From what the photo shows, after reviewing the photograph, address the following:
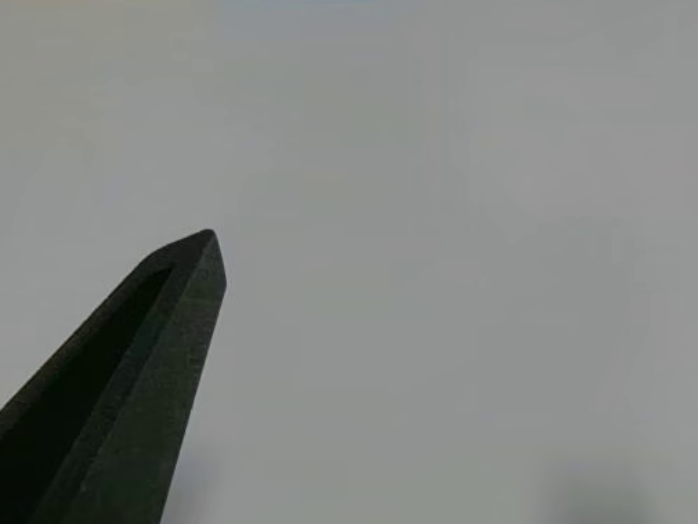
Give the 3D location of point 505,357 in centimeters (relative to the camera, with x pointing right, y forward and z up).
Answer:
(4.7, 26.3, -2.8)

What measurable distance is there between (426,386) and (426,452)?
2.4 centimetres

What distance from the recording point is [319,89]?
1.213 feet

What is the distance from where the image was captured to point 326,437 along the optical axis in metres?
0.24

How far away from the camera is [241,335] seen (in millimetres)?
266

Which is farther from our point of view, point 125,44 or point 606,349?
point 125,44

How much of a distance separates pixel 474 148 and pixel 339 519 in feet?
0.57

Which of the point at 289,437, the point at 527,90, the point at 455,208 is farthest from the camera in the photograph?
the point at 527,90

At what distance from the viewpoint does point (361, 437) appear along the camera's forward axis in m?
0.24

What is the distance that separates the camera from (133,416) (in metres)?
0.10

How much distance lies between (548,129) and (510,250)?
0.268 ft

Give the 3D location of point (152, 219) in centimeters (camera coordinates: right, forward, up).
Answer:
(-6.2, 30.4, 1.3)

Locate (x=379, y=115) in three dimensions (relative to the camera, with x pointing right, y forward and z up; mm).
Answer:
(13, 358, 57)

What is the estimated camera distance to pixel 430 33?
413 millimetres

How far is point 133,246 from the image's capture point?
0.961ft

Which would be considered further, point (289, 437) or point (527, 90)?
point (527, 90)

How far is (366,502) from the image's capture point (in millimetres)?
223

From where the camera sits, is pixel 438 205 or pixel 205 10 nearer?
pixel 438 205

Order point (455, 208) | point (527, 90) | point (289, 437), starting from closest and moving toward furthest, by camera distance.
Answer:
point (289, 437) < point (455, 208) < point (527, 90)

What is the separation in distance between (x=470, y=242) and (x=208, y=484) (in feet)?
0.41

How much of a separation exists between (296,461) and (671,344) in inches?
4.82

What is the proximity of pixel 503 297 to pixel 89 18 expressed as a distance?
0.737ft

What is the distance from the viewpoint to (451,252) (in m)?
0.30
